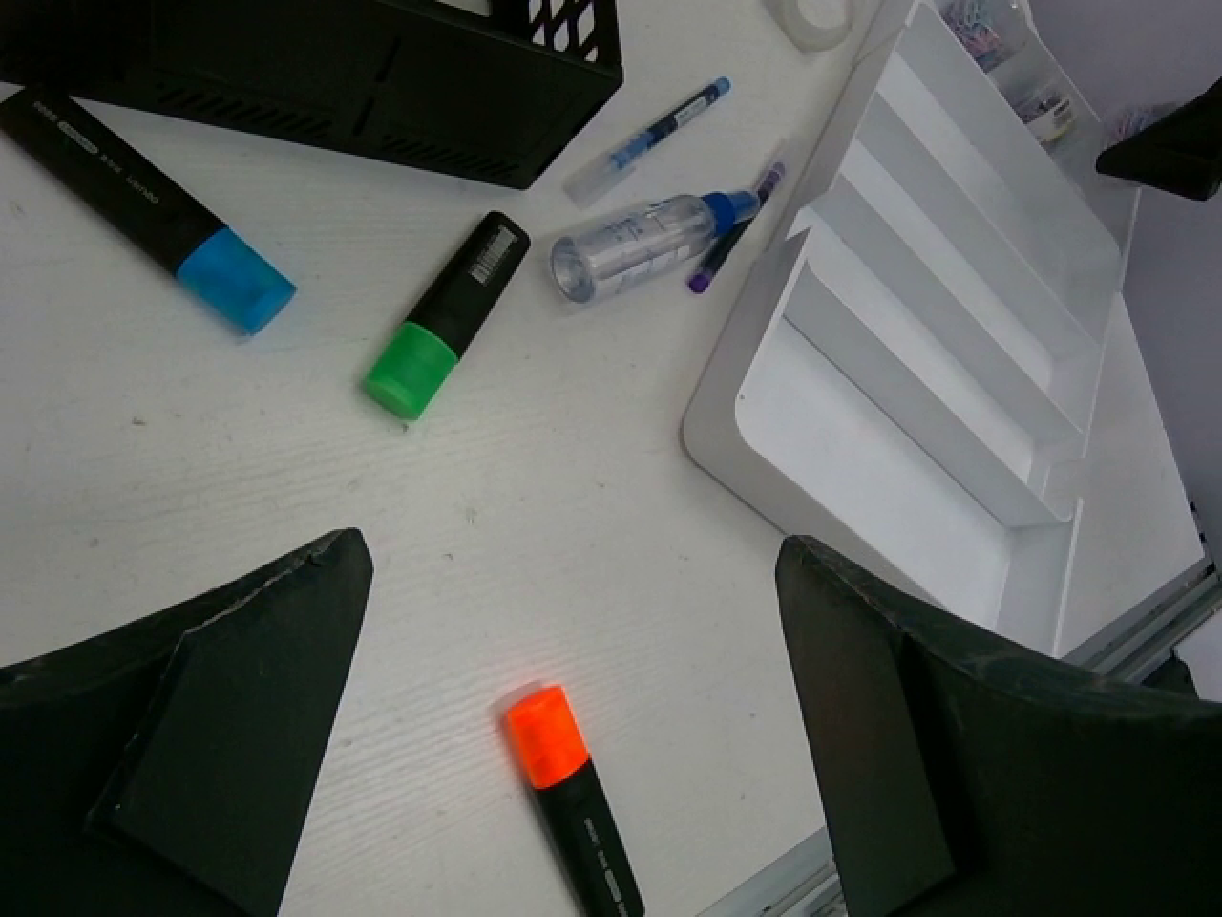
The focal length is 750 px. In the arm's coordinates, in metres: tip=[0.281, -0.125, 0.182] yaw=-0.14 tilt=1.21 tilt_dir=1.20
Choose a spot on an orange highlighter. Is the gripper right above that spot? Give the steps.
Orange highlighter: at (569, 788)
Spot straight below the gripper: (360, 605)
Gap right in the picture ≈ 0.086 m
Gap up in the picture ≈ -0.069 m
Picture right, in the arm's axes = (cos(yaw), sin(yaw)) = (cos(-0.14), sin(-0.14)) = (0.990, -0.140)
Picture up, in the arm's axes = (-sin(yaw), cos(yaw)) = (0.140, 0.990)
Move = gap right × picture right + gap up × picture up = 0.086 × (0.990, -0.140) + (-0.069) × (0.140, 0.990) = (0.075, -0.080) m
Target = tip + move = (0.281, -0.125) + (0.075, -0.080) = (0.356, -0.205) m
Length of the move = √(0.075² + (-0.080)²) = 0.110 m
Lined up (within 0.02 m)? 0.110 ≥ 0.02, so no
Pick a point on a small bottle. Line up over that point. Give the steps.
Small bottle: at (640, 239)
Spot straight below the gripper: (360, 605)
Gap right in the picture ≈ 0.107 m
Gap up in the picture ≈ 0.174 m
Picture right, in the arm's axes = (cos(yaw), sin(yaw)) = (cos(-0.14), sin(-0.14)) = (0.990, -0.140)
Picture up, in the arm's axes = (-sin(yaw), cos(yaw)) = (0.140, 0.990)
Move = gap right × picture right + gap up × picture up = 0.107 × (0.990, -0.140) + 0.174 × (0.140, 0.990) = (0.130, 0.157) m
Target = tip + move = (0.281, -0.125) + (0.130, 0.157) = (0.411, 0.032) m
Length of the move = √(0.130² + 0.157²) = 0.204 m
Already lined up (within 0.02 m)? 0.204 ≥ 0.02, so no
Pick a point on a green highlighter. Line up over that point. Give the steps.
Green highlighter: at (445, 316)
Spot straight below the gripper: (360, 605)
Gap right in the picture ≈ 0.019 m
Gap up in the picture ≈ 0.118 m
Picture right, in the arm's axes = (cos(yaw), sin(yaw)) = (cos(-0.14), sin(-0.14)) = (0.990, -0.140)
Picture up, in the arm's axes = (-sin(yaw), cos(yaw)) = (0.140, 0.990)
Move = gap right × picture right + gap up × picture up = 0.019 × (0.990, -0.140) + 0.118 × (0.140, 0.990) = (0.035, 0.114) m
Target = tip + move = (0.281, -0.125) + (0.035, 0.114) = (0.316, -0.011) m
Length of the move = √(0.035² + 0.114²) = 0.119 m
Already lined up (within 0.02 m)? 0.119 ≥ 0.02, so no
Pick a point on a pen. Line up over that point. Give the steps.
Pen: at (650, 138)
Spot straight below the gripper: (360, 605)
Gap right in the picture ≈ 0.123 m
Gap up in the picture ≈ 0.248 m
Picture right, in the arm's axes = (cos(yaw), sin(yaw)) = (cos(-0.14), sin(-0.14)) = (0.990, -0.140)
Picture up, in the arm's axes = (-sin(yaw), cos(yaw)) = (0.140, 0.990)
Move = gap right × picture right + gap up × picture up = 0.123 × (0.990, -0.140) + 0.248 × (0.140, 0.990) = (0.156, 0.228) m
Target = tip + move = (0.281, -0.125) + (0.156, 0.228) = (0.437, 0.103) m
Length of the move = √(0.156² + 0.228²) = 0.276 m
Already lined up (within 0.02 m)? 0.276 ≥ 0.02, so no
